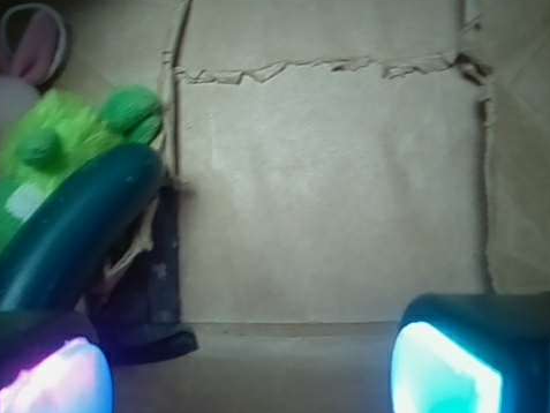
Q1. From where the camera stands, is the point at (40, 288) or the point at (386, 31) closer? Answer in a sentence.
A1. That's the point at (40, 288).

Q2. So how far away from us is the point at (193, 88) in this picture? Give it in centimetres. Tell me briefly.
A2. About 14.2 cm from the camera.

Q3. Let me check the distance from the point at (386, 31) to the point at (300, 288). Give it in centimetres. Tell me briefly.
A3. Close to 9.7 cm.

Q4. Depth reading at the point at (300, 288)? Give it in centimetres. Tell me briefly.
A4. Somewhere near 13.2 cm.

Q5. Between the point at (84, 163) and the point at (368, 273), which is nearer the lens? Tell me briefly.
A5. Looks like the point at (84, 163).

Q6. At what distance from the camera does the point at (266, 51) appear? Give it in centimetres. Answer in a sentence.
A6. Its depth is about 14.1 cm.

